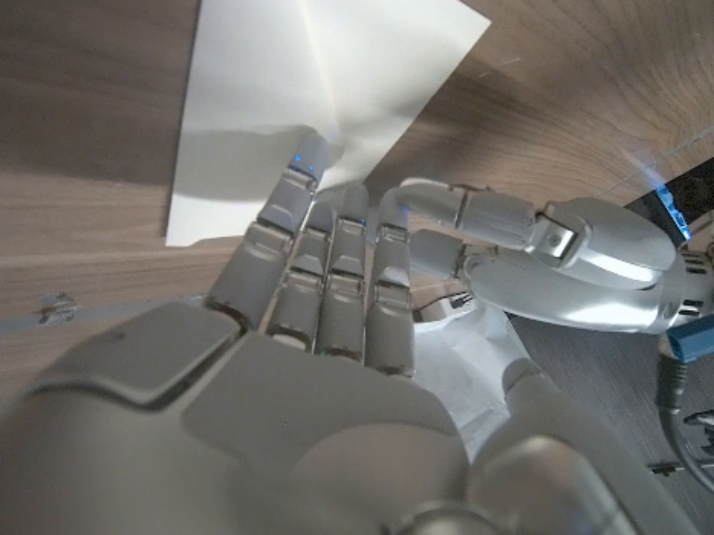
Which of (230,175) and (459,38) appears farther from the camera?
(230,175)

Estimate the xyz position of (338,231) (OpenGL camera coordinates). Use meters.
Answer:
(-0.007, 0.012, -0.129)

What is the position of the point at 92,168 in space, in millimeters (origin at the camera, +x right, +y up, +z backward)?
(-102, 35, -136)

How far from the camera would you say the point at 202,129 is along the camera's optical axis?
0.451ft

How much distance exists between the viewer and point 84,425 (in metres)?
0.048

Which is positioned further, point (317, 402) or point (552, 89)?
point (552, 89)

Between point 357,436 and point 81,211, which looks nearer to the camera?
point 357,436

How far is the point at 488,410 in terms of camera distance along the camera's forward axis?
0.699 m

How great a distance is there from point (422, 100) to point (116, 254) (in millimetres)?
178

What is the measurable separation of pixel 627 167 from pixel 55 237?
55.1 cm

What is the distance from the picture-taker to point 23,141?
117 mm

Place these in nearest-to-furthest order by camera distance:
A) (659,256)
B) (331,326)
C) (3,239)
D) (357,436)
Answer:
(357,436)
(331,326)
(659,256)
(3,239)

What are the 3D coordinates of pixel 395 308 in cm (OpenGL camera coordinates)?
(1.3, -1.2, -11.1)

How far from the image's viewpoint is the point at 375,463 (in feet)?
0.199

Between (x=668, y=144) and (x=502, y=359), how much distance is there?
0.550 metres

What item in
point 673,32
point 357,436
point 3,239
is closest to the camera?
point 357,436

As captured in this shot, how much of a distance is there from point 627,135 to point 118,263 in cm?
42.6

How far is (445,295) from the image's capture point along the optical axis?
0.738 metres

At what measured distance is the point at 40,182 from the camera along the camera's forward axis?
13.3 cm

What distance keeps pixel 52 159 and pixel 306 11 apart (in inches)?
4.03

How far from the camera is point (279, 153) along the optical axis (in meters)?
0.166

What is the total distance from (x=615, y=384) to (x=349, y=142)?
2.127 metres

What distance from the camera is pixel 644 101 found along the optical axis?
0.877 ft
